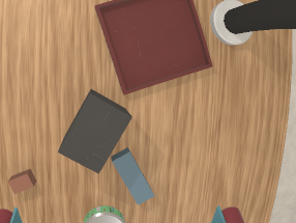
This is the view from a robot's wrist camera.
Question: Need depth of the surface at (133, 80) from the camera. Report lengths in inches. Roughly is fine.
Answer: 20 in

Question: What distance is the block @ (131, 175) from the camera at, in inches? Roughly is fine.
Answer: 20 in

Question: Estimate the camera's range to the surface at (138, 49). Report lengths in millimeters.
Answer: 501 mm

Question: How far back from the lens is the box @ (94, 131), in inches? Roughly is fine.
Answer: 16 in

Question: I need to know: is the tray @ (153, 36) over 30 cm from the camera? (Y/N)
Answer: Y

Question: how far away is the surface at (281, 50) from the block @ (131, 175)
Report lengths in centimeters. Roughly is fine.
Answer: 41 cm

